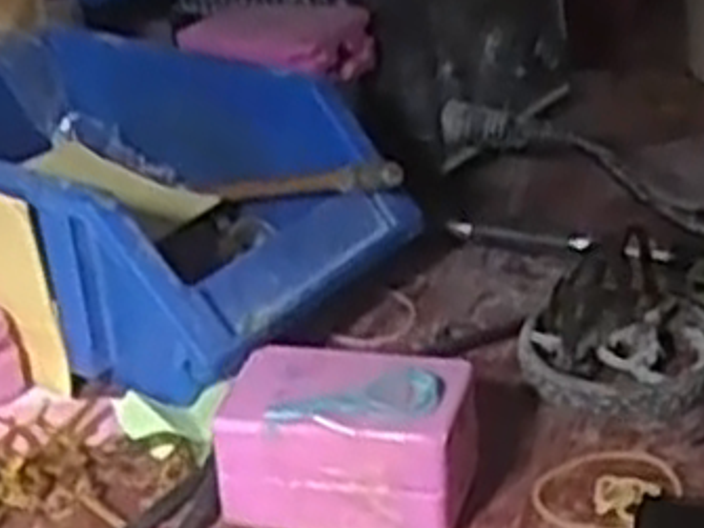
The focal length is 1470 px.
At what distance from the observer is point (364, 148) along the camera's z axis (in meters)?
0.540

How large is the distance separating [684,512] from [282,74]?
247mm

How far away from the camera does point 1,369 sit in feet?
1.670

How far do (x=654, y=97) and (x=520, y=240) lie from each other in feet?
0.574

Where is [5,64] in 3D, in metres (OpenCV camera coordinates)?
(-0.133, -0.077, 0.590)

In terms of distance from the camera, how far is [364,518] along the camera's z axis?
418mm

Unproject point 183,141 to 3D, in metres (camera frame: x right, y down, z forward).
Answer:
(-0.065, -0.048, 0.586)

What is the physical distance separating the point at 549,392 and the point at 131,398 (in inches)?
5.34

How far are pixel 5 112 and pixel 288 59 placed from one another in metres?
0.114

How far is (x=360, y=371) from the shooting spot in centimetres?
43.6

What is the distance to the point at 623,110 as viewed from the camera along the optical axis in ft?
2.293

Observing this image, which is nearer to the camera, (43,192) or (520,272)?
(43,192)

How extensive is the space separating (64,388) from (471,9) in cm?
24.6

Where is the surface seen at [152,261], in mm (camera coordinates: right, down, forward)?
(-61, -1, 462)

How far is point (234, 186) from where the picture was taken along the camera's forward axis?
57.3 cm

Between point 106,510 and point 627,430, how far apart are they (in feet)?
0.532

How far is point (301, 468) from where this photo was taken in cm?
41.7

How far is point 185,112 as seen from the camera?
1.909 feet

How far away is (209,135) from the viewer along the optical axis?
22.82 inches
